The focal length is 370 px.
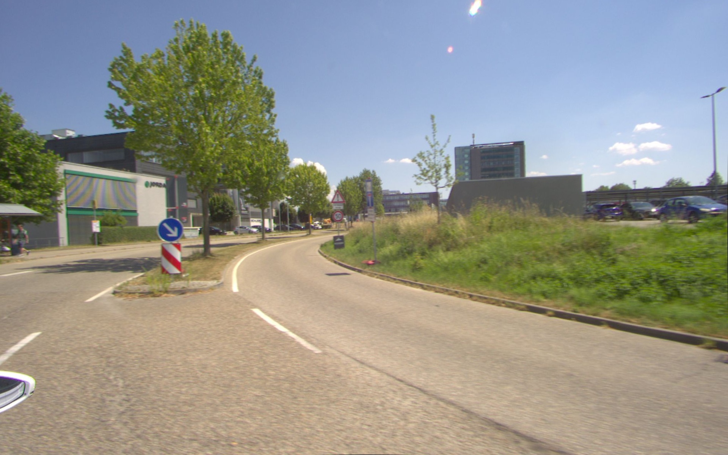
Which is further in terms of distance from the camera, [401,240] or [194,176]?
[194,176]

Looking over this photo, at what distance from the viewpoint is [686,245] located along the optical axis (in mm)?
7339

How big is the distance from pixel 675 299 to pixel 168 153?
15936 mm

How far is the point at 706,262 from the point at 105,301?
11.7 m

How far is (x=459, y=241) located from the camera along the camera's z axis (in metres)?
11.8

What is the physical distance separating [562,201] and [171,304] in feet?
51.6

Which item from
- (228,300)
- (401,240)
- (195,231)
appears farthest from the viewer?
(195,231)

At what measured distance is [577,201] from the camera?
16.3m

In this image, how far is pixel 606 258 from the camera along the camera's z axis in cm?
754

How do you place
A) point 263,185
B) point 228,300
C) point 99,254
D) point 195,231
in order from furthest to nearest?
point 195,231 → point 263,185 → point 99,254 → point 228,300

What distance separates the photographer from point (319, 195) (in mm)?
43749

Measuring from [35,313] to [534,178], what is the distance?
1724 centimetres

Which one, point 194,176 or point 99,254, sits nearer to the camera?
point 194,176

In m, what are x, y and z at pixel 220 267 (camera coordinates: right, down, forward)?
(-5.08, 1.13, 13.11)

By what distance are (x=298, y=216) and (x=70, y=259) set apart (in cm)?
5842

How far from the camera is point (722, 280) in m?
5.86

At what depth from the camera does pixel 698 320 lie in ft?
16.7

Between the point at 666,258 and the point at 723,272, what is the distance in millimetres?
855

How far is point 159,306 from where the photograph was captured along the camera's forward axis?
735cm

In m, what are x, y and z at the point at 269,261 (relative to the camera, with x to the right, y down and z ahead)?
(-4.39, 1.21, 17.09)

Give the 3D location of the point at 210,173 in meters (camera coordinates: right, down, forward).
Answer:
(-6.37, -2.42, 15.42)

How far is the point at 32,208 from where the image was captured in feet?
69.8

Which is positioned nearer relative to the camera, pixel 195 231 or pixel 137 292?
pixel 137 292
